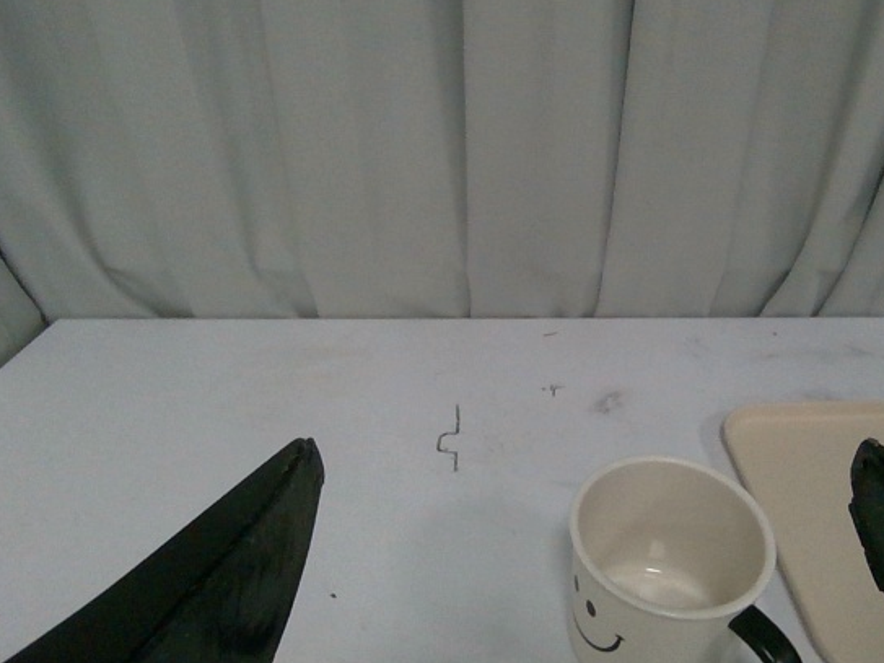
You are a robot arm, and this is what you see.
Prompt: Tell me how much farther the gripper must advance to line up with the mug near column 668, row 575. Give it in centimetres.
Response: 17.3

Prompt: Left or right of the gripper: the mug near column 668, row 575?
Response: right

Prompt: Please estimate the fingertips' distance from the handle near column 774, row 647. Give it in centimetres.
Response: 22.1

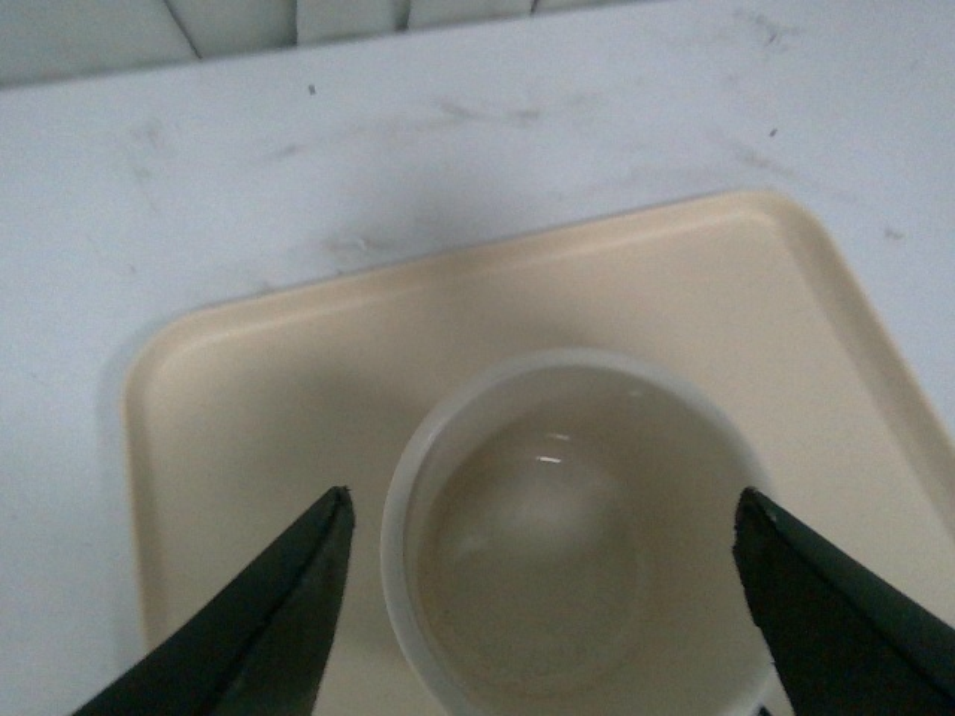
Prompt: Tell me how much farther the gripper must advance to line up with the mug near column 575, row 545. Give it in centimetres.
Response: 7.3

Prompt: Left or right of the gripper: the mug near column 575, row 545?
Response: right

